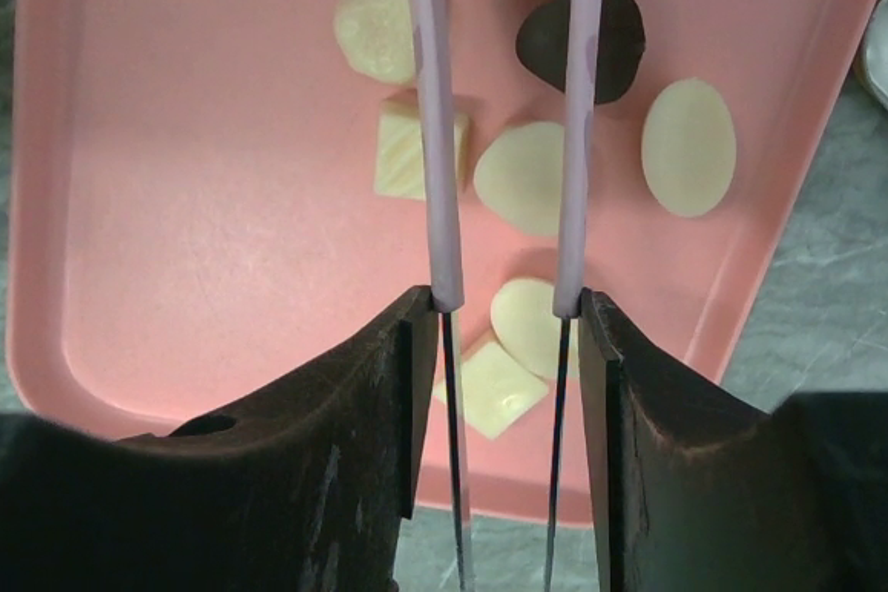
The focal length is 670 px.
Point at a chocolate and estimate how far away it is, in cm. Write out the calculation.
Position in the image: (529, 177)
Edges: (517, 126), (517, 229)
Size in pixels = 229 - 126 = 103 px
True size ~ 3.0 cm
Distance from the camera = focal length * true size / size in pixels = 670 * 3.0 / 103 = 19.5 cm
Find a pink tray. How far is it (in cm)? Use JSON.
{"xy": [180, 195], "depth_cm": 19.9}
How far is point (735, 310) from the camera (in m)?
0.222
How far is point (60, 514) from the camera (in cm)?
3.7
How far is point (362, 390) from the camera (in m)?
0.088
